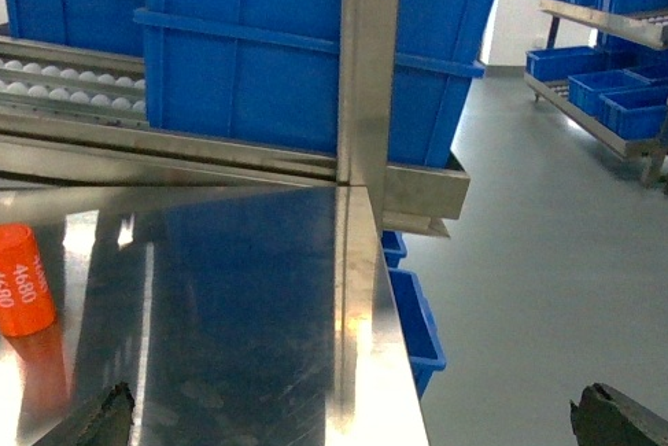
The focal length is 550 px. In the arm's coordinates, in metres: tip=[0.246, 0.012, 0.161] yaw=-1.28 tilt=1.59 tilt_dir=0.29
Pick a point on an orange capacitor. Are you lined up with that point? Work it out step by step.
Orange capacitor: pixel (6, 255)
Going straight down, the gripper lands: below the image
Offset right in the image ≈ -0.239 m
Offset up in the image ≈ 0.295 m
Image right, in the arm's axes = (cos(yaw), sin(yaw)) = (cos(-1.28), sin(-1.28)) = (0.287, -0.958)
Image up, in the arm's axes = (-sin(yaw), cos(yaw)) = (0.958, 0.287)
Move = offset right × image right + offset up × image up = -0.239 × (0.287, -0.958) + 0.295 × (0.958, 0.287) = (0.214, 0.314) m
New position = tip + move = (0.246, 0.012) + (0.214, 0.314) = (0.460, 0.326) m
Distance to move = √(0.214² + 0.314²) = 0.380 m
Lined up (within 0.02 m)? 0.380 ≥ 0.02, so no
